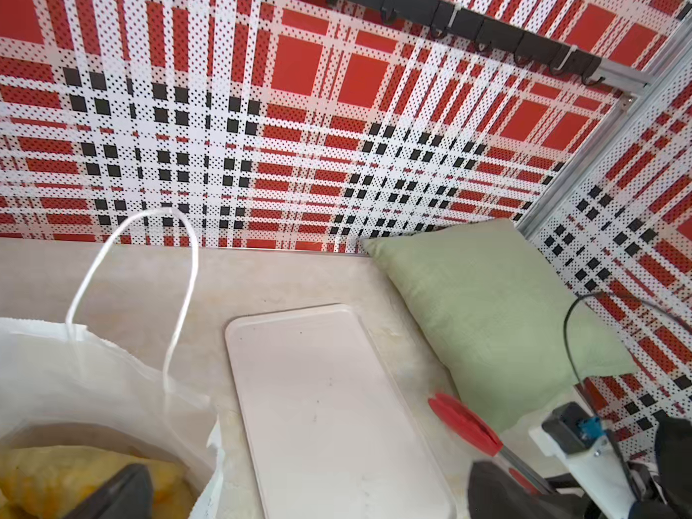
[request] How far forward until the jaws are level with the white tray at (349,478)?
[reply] 24.5 centimetres.
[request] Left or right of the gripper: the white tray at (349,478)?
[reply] That's right.
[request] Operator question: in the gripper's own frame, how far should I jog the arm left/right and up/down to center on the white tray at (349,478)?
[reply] Move 6.1 centimetres right and 34.6 centimetres down.
